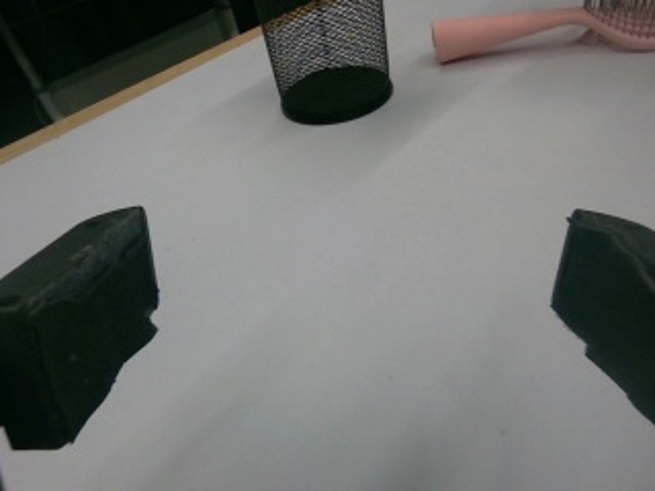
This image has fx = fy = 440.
### Depth of the surface at [553, 72] from the viewer, in mm?
304

### I'd like to know the distance between the surface at [553, 72] and the surface at [576, 379]. (Unit: mm)
240

### How much distance separates the camera from the surface at [576, 379], in mm?
143

### Relative to the camera, is the surface at [406, 244] nearer than the surface at [273, 134]? Yes or no?
yes

### How far from the camera would you say the surface at [246, 299] is, in mm?
195

### Tell me the distance between the camera and the surface at [97, 33]. (Unit: mm)
1535

